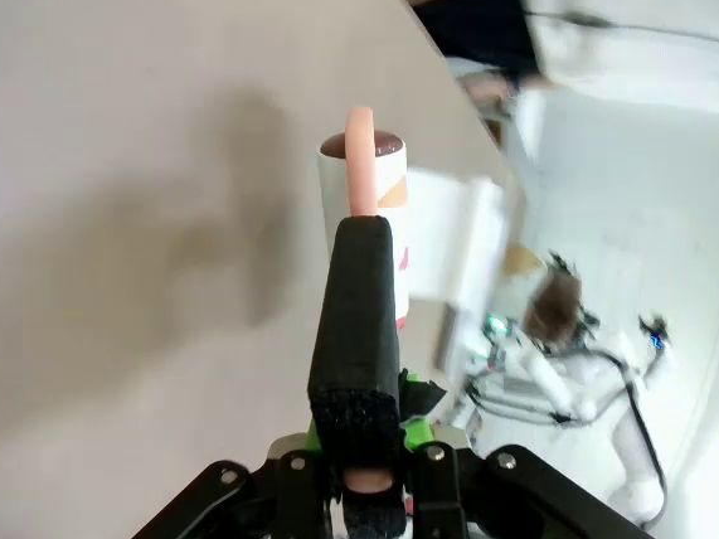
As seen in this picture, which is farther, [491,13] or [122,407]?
[491,13]

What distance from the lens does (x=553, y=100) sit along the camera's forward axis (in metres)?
3.96

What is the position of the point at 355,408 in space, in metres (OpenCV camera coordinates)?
(-0.001, 0.031, 0.098)

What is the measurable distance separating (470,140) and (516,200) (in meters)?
1.99

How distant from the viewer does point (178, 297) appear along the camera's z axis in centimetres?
20.5

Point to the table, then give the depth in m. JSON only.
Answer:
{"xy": [112, 154], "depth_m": 0.153}

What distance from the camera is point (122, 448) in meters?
0.18

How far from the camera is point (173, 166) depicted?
0.18 meters

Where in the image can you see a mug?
(364, 213)

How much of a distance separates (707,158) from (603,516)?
465.1 cm

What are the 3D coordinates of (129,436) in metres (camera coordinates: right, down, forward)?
(-0.111, 0.078, 0.188)

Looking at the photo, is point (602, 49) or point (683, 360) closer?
point (602, 49)

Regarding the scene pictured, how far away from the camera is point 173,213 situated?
190 millimetres

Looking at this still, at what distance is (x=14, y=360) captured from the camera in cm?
12.9

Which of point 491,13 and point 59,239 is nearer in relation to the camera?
point 59,239

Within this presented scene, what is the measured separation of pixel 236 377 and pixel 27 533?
0.15 meters

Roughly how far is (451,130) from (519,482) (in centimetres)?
52.0

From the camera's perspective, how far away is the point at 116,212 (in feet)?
0.53

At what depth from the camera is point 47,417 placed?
5.68 inches
